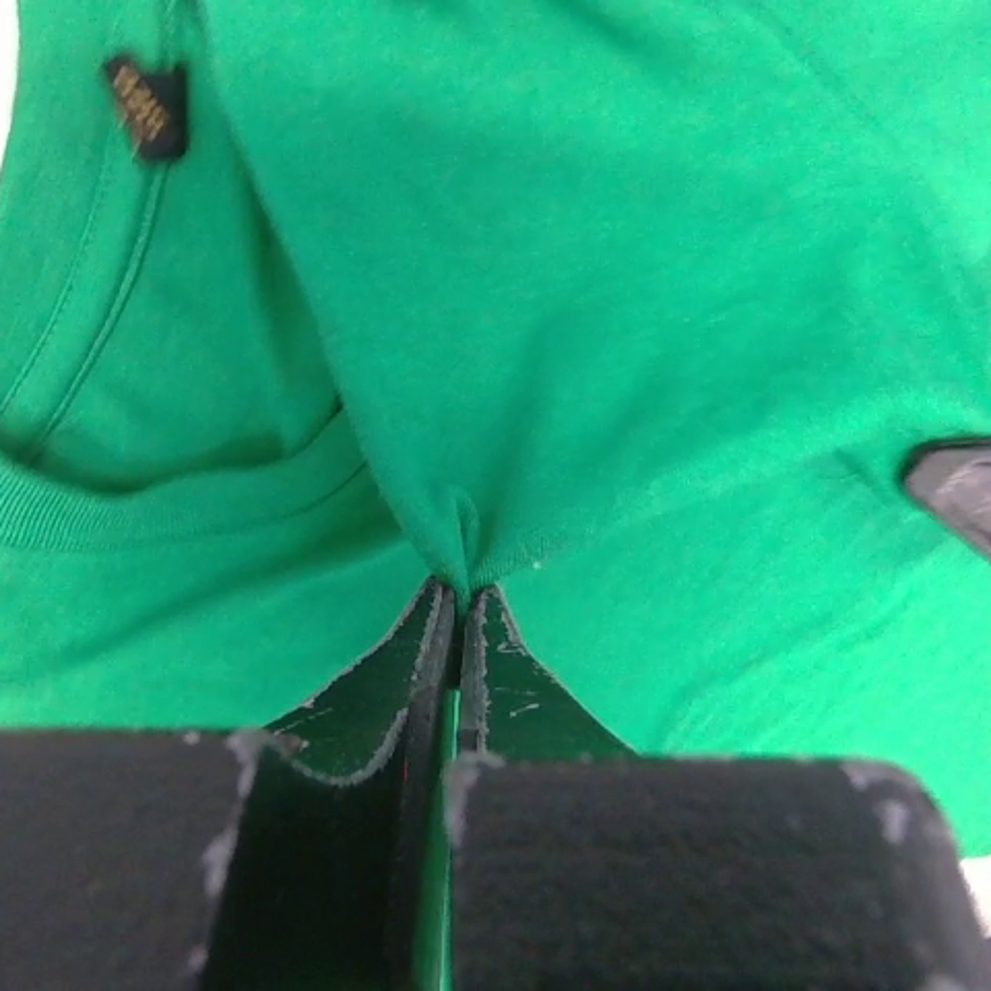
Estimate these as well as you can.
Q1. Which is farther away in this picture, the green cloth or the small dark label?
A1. green cloth

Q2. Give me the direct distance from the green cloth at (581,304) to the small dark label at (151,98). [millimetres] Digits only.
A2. 97

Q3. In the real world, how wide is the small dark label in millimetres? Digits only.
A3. 12

